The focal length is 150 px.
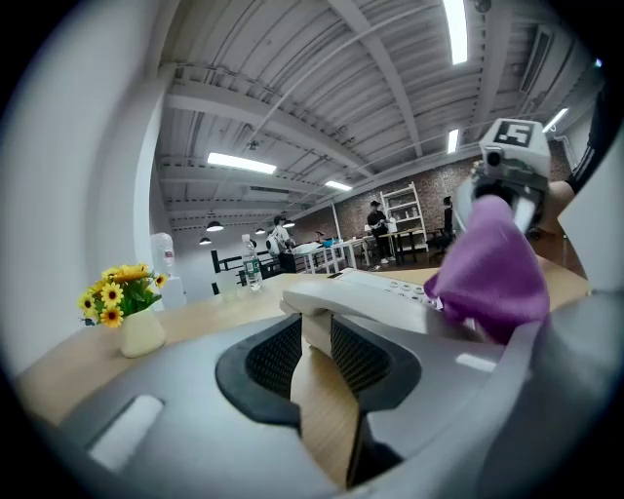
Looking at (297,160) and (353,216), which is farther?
(353,216)

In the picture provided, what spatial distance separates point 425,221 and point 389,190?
1.376 metres

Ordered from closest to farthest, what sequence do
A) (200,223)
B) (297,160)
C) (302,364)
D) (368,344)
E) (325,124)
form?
(368,344), (302,364), (325,124), (297,160), (200,223)

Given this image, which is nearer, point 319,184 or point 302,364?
point 302,364

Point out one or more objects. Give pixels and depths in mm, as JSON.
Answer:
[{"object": "white handset", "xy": [370, 300], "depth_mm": 116}]

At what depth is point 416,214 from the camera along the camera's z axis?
353.8cm

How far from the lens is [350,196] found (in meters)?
4.681

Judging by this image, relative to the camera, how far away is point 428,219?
133.87 inches

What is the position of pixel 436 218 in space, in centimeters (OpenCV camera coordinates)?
(329.5, -76.3, 325.8)

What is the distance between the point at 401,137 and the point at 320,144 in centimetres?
194.6

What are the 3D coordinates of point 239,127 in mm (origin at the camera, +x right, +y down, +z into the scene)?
(-1134, -1831, 1730)

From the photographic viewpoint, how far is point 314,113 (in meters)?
1.807

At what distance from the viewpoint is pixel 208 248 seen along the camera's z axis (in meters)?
4.382

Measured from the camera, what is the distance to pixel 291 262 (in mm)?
2474

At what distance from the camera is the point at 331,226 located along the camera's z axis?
5017 millimetres

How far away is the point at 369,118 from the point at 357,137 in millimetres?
547

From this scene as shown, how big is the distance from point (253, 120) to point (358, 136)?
206.7cm

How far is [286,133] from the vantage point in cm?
179.1
